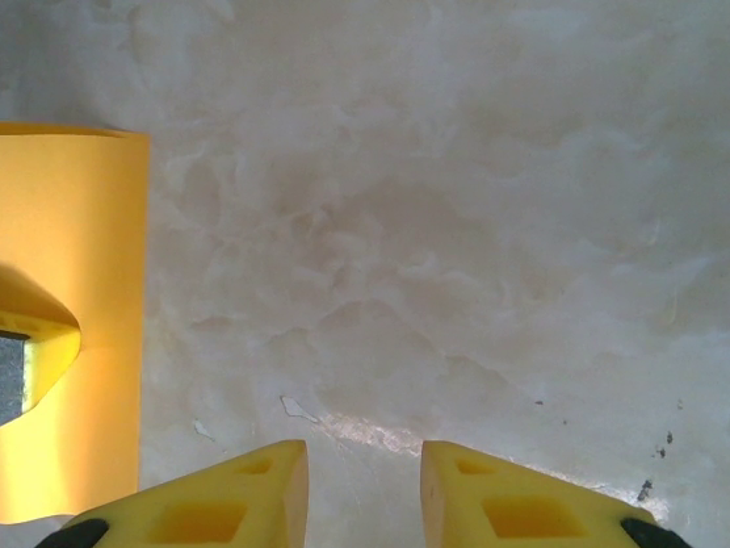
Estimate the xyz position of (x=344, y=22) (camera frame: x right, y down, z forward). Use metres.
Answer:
(-0.006, -0.079, 0.161)

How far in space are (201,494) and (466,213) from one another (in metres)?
0.106

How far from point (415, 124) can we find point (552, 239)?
52 millimetres

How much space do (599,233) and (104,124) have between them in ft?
0.671

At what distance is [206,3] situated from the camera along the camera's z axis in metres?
0.188

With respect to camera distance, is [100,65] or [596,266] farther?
[100,65]

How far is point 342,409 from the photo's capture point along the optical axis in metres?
0.180

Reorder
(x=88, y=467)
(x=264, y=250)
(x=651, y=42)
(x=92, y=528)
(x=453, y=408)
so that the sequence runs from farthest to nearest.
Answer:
(x=88, y=467) → (x=264, y=250) → (x=453, y=408) → (x=651, y=42) → (x=92, y=528)

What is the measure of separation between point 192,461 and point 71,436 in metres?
0.068

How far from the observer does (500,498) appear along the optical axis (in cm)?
7.1

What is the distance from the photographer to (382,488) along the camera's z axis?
6.91 inches

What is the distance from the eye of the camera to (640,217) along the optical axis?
5.05 inches

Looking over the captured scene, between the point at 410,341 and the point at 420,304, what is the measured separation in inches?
0.50

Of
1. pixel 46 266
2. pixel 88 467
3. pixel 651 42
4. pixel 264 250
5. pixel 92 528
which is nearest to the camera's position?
pixel 92 528

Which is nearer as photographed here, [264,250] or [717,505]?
[717,505]

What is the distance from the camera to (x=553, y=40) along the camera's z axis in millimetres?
133

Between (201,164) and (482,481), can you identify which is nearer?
(482,481)

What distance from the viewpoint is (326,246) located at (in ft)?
0.573

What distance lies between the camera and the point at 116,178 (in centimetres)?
21.4

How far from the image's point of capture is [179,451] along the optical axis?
0.740ft

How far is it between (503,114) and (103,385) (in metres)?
0.209

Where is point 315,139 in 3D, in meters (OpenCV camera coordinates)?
(-0.016, -0.045, 0.172)

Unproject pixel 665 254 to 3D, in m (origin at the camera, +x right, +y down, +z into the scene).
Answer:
(0.074, -0.005, 0.126)
